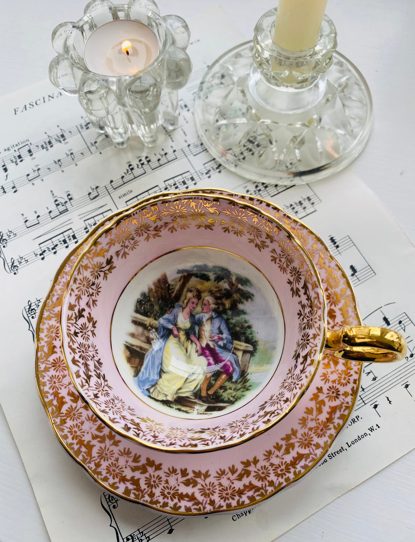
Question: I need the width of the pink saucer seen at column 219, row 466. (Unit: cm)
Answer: about 14.1 cm

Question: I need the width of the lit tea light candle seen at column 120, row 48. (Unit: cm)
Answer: about 3.8 cm

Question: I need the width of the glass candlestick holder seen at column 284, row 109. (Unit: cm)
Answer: about 9.5 cm

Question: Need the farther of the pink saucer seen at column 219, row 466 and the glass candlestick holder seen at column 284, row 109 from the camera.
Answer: the glass candlestick holder

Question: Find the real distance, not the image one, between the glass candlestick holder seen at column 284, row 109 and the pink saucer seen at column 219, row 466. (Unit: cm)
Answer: about 18.6 cm

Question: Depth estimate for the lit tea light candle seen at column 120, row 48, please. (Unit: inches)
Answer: about 12.3 in

